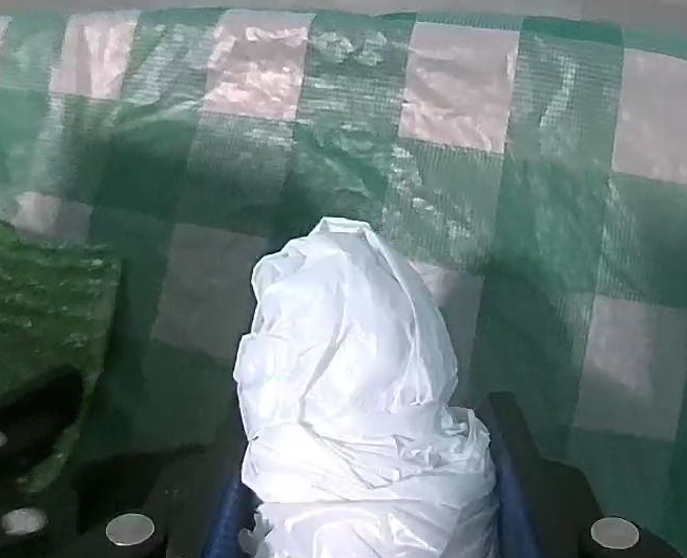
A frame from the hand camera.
Could you tell me how far apart the crumpled white plastic bag near <356, 439> and the spot at <51, 71> really are? Reply in plain English.
Answer: The 3D distance between the crumpled white plastic bag near <356, 439> and the spot at <51, 71> comes to 169 millimeters.
Which is farther out, the spot at <383, 528> or the spot at <431, 338>? Reply in plain English.
Answer: Of the two, the spot at <383, 528> and the spot at <431, 338>, the farther is the spot at <431, 338>.
how far away is the crumpled white plastic bag near <356, 439> from the camera in this shot
Reply in plain English.
Answer: Along the camera's viewing axis, the crumpled white plastic bag near <356, 439> is 96 millimeters out.
What's the range from the camera to the spot at <134, 435>? Reply in plain English.
Answer: The distance between the lens and the spot at <134, 435> is 176 millimeters.
Which is at less depth: the spot at <138, 339> or the spot at <486, 417>? Reply in plain English.
Answer: Between the spot at <138, 339> and the spot at <486, 417>, the one closer to the camera is the spot at <486, 417>.
So how far away from us is the spot at <51, 71> in this picture? Reply in plain English.
Answer: Judging by eye, the spot at <51, 71> is 195 millimeters from the camera.
Can you estimate how far the spot at <383, 528> is from the spot at <431, 338>? Reply in plain English.
Answer: Measured point to point, the spot at <431, 338> and the spot at <383, 528> are 37 millimeters apart.
How much distance separates the camera from the spot at <134, 391>? Reply in plain English.
Answer: In this image, the depth of the spot at <134, 391> is roughly 178 millimeters.
